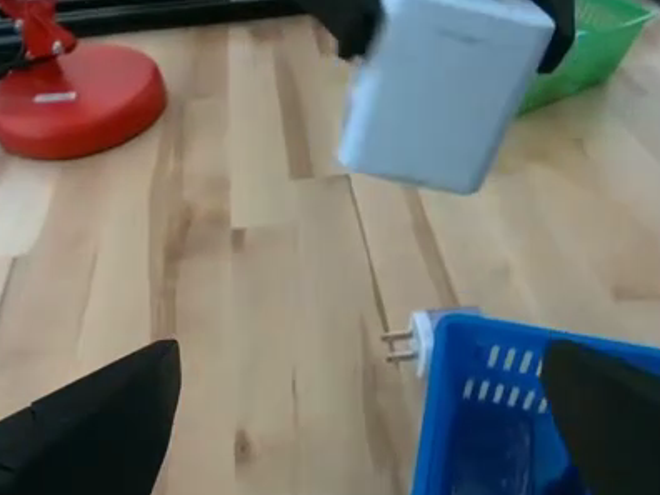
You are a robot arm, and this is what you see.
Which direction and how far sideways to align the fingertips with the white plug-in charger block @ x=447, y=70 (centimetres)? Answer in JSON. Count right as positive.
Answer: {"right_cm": 1.8}
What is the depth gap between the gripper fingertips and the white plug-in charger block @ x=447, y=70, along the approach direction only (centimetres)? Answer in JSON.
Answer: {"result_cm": 2.7}
